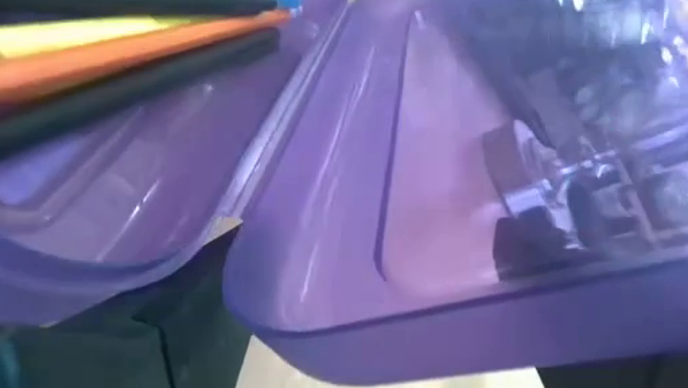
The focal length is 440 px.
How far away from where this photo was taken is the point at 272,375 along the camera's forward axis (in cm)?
14.7

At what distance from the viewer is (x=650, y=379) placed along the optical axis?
0.209 ft

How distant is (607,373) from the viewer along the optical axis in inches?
2.83

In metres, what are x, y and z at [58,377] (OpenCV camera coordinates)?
(-0.027, 0.017, 0.041)

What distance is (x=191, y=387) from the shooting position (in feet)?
0.227

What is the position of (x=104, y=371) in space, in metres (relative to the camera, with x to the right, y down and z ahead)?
(-0.026, 0.019, 0.048)

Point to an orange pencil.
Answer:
[86,65]

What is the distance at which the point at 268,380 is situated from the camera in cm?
14.5

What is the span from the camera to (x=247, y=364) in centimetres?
14.1

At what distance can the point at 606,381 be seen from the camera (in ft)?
0.237

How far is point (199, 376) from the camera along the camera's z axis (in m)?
0.073

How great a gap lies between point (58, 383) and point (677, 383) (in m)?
0.074
